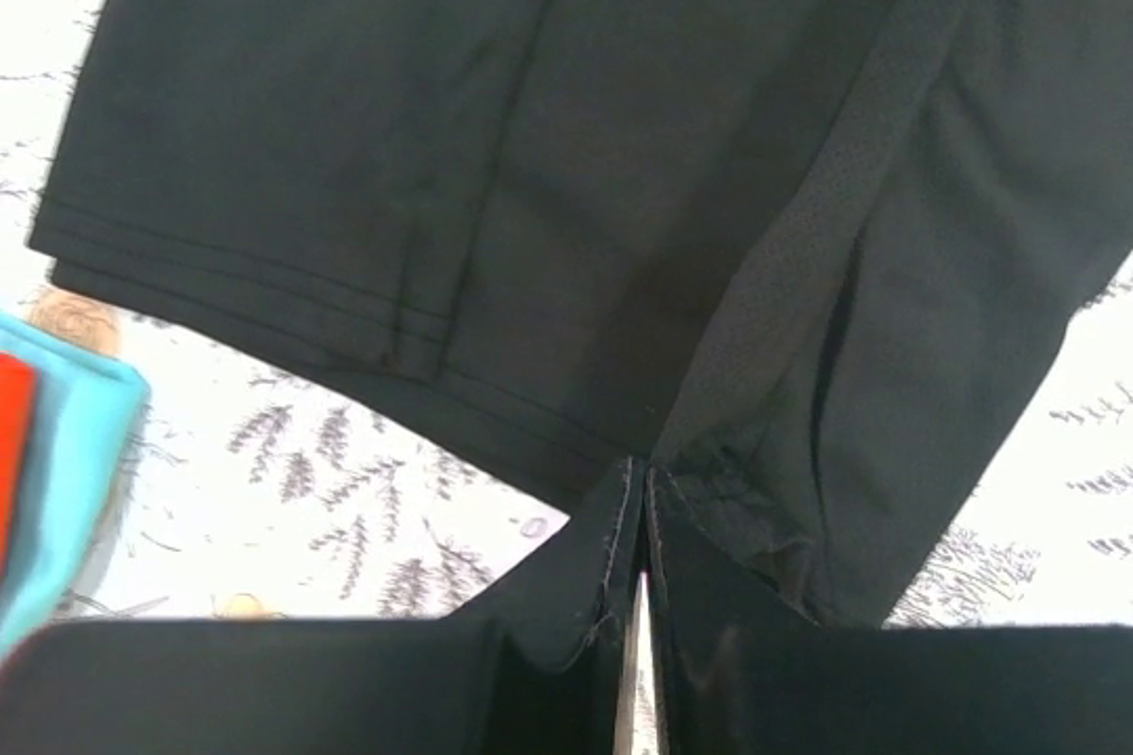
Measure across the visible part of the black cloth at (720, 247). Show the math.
True span ≈ 28.0 cm
Edges: (34, 247), (1129, 247)
Span in the image = 1129 - 34 = 1095 px
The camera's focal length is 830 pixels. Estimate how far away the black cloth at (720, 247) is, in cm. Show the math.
Depth = focal length · true span / span in the image = 830 · 28.0 / 1095 = 21.2 cm
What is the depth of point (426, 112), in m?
0.20
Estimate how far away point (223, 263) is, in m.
0.21
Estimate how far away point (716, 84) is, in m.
0.20
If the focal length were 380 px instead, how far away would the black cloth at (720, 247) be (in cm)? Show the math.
Depth = focal length · true span / span in the image = 380 · 28.0 / 1095 = 9.7 cm
